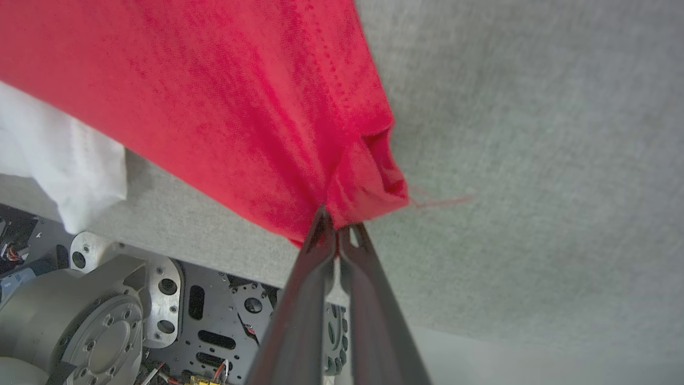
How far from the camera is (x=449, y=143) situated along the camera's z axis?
105 mm

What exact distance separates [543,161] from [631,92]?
0.035 m

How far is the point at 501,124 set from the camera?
0.326 ft

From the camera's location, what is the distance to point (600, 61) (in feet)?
0.294

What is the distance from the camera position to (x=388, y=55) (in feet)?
0.313

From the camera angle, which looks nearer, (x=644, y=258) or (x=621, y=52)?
(x=621, y=52)

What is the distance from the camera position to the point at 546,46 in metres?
0.090

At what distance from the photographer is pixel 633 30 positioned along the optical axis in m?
0.087

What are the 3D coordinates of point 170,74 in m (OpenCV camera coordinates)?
(-0.066, -0.045, 0.103)

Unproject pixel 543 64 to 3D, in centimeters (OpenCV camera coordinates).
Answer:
(6.7, -4.2, 9.2)

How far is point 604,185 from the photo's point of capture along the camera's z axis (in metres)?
0.100

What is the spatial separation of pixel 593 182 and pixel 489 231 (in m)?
0.040

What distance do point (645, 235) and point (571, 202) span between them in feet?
0.116

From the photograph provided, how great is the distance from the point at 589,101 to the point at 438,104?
51 mm

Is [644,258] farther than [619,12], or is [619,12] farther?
[644,258]

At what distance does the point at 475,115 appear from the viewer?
10.0 centimetres

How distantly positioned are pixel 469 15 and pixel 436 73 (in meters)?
0.019

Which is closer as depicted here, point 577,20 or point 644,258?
point 577,20

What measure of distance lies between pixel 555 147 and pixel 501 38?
0.043 meters

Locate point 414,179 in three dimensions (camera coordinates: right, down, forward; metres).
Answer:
(0.029, -0.005, 0.112)

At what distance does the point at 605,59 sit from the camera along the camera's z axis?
89mm
